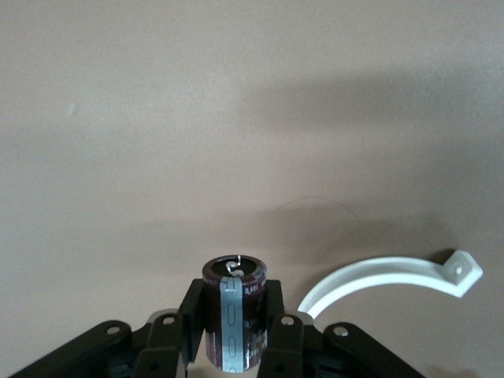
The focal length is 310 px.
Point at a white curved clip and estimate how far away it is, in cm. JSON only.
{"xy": [453, 277], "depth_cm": 21.6}
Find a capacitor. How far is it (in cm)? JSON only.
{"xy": [235, 277], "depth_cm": 13.2}
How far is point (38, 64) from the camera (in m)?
0.23
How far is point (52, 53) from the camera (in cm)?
22.3
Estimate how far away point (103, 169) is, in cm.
24.3
